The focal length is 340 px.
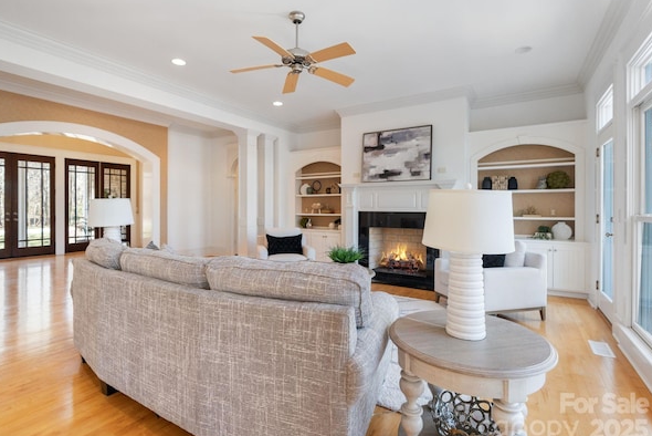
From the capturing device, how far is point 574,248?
448 centimetres

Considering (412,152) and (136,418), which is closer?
(136,418)

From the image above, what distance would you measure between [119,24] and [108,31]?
21 centimetres

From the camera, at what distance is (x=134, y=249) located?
7.23ft

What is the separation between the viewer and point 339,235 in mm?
6318

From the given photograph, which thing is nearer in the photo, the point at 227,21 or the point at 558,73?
the point at 227,21

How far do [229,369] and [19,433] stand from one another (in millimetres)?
1306

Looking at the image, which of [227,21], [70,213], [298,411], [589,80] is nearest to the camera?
[298,411]

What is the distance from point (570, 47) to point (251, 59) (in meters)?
3.53

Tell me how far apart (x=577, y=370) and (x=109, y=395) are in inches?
128

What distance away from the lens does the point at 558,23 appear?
327cm

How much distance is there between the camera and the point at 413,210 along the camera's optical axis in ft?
17.6

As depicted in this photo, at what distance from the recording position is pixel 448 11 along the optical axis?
306cm

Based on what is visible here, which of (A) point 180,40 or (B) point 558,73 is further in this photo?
(B) point 558,73

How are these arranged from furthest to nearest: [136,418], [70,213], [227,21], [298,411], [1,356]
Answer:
[70,213] > [227,21] > [1,356] > [136,418] > [298,411]

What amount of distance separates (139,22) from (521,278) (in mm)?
4542

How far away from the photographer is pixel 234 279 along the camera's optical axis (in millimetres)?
1555

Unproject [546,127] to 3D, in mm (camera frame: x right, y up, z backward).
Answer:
(3048, 1245, -4759)

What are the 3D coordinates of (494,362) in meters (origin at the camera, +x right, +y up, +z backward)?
(0.60, -0.52, -1.22)

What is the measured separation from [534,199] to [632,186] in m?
2.35

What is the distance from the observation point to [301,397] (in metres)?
1.34

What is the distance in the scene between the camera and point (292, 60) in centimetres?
315

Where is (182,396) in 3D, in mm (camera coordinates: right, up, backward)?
(-683, -851, -1594)
